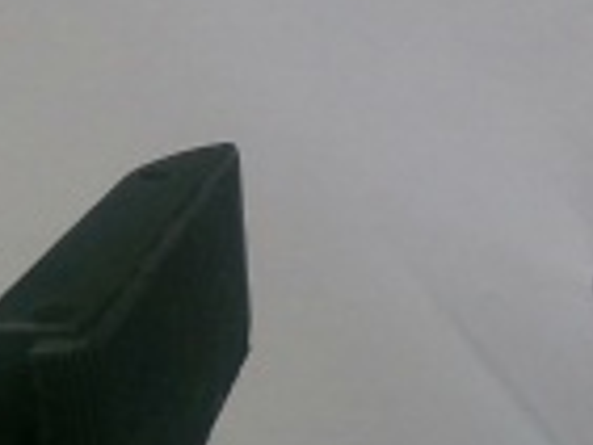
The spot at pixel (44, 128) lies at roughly 12.3 inches from the camera.
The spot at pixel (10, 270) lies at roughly 11.0 inches from the camera.
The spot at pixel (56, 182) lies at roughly 11.8 inches from the camera.
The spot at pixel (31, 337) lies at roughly 2.6 inches from the camera.
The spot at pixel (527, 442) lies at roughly 10.0 inches from the camera.
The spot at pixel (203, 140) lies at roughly 12.3 inches from the camera.
